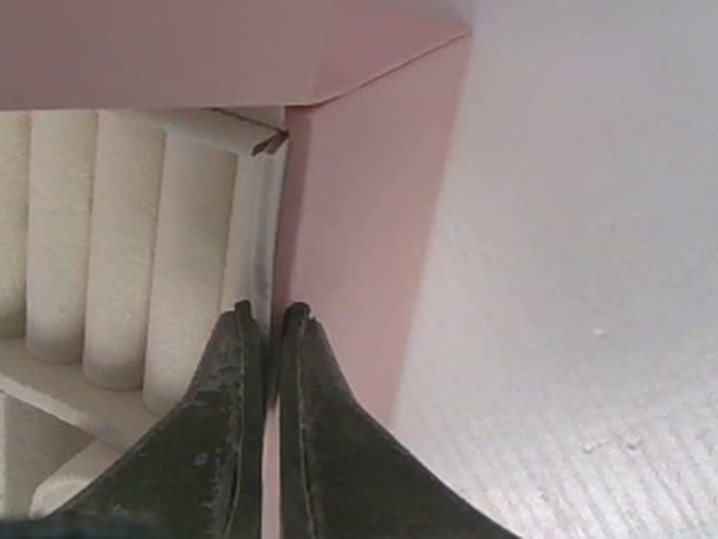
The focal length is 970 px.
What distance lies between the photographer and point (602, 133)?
0.194 meters

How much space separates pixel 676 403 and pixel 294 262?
3.84 inches

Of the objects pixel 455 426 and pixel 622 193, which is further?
pixel 455 426

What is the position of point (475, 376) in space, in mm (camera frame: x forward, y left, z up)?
(224, -26, -24)

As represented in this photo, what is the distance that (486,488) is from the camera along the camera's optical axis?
234mm

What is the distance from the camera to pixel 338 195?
0.164 meters

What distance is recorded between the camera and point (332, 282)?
0.171 metres

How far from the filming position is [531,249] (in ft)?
0.682

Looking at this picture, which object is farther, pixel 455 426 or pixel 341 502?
pixel 455 426

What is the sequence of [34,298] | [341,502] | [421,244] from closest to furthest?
1. [341,502]
2. [34,298]
3. [421,244]

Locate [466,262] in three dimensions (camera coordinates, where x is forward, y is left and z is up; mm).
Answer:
(215, -23, 2)

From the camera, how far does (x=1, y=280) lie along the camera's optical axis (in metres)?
0.183

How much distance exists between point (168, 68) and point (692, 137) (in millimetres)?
110

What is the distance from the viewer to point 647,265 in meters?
0.200

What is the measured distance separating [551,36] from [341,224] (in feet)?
0.197

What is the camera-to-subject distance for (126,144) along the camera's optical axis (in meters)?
0.161

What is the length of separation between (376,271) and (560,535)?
84mm

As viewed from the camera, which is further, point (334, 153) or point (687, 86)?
point (687, 86)

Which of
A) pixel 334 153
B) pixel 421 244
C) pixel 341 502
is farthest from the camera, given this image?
pixel 421 244

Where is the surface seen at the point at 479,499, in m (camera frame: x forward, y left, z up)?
(0.235, -0.028, -0.055)

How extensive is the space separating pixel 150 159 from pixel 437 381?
9.7 cm

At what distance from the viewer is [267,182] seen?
0.148 metres

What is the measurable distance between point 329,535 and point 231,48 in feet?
0.256
